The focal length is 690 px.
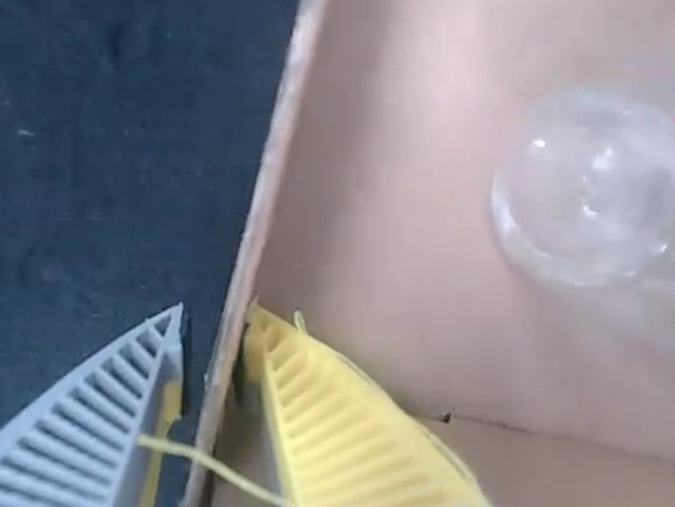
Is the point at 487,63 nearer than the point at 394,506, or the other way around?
the point at 394,506

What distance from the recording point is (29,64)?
127mm

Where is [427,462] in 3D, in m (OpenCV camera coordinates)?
(0.012, 0.027, 0.094)

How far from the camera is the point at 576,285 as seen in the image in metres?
0.148

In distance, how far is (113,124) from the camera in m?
0.131

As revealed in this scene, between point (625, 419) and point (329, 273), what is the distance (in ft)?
0.232

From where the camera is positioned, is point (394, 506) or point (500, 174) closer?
point (394, 506)

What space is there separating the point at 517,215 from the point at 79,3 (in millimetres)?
95

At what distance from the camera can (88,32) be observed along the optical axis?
126mm

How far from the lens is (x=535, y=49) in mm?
136

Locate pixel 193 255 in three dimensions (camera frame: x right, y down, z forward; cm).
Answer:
(-2.9, 0.0, 13.9)

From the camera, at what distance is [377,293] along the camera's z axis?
145mm

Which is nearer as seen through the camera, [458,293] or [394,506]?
[394,506]

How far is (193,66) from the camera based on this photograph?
129 millimetres

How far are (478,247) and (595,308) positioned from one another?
28 millimetres

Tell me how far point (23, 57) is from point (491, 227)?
9.8 cm

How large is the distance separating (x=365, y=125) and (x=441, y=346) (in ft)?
0.161

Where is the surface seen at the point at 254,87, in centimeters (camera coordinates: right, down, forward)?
(-1.6, -3.2, 13.1)

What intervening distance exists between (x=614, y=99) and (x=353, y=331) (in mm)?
68

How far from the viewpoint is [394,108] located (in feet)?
0.447

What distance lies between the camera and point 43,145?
131 millimetres
